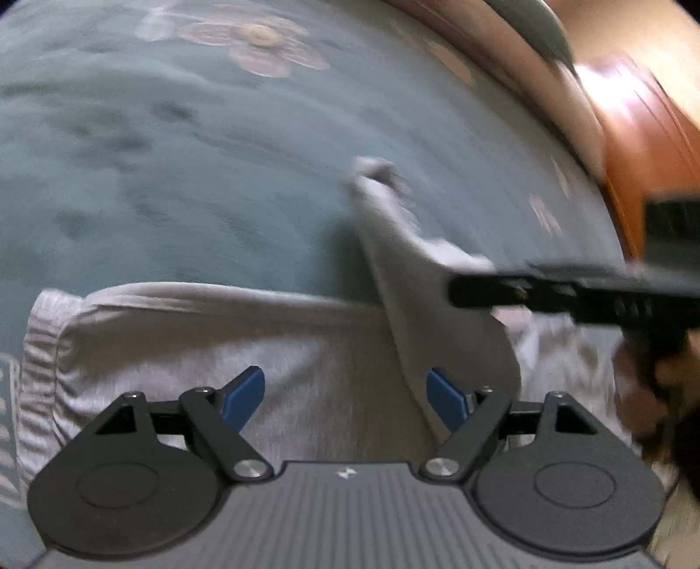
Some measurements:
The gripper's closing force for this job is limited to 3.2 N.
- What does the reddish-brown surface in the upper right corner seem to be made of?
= It seems to be made of polished wood.
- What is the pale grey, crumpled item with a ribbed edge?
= It looks like a piece of clothing, perhaps a sweatshirt, with a ribbed cuff or hem.
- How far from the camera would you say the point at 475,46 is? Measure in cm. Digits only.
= 59.8
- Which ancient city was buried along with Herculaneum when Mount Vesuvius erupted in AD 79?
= Pompeii was buried along with Herculaneum.
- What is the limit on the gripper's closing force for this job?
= The closing force is limited to 3.2 N.
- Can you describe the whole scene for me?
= A grey garment lies on a blue-green cover with a flower pattern, with part of it raised up. A dark gripper with blue tips is at the bottom of the view, and another dark device with a blurry hand near it comes in from the right. Pillow-like shapes and a reddish-brown surface are in the upper right.
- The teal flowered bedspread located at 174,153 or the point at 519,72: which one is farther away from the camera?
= point at 519,72
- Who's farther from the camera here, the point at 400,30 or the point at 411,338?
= point at 400,30
